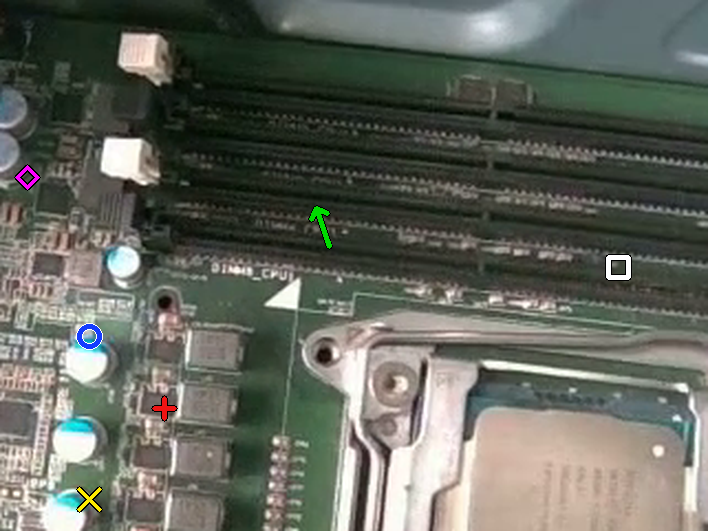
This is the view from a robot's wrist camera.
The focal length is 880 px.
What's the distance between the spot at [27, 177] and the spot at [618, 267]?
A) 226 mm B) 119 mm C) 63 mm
B
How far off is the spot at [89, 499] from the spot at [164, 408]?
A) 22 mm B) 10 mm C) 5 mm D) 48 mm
A
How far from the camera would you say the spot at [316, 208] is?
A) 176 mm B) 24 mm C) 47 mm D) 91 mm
A
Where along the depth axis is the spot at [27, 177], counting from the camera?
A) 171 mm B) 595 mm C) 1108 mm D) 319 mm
A
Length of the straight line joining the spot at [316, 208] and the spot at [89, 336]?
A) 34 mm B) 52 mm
B
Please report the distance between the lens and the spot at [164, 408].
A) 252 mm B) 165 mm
B
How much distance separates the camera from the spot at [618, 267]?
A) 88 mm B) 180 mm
B
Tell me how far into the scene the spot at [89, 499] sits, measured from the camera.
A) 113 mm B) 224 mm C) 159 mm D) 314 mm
C
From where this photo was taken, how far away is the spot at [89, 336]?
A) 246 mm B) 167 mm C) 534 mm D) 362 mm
B
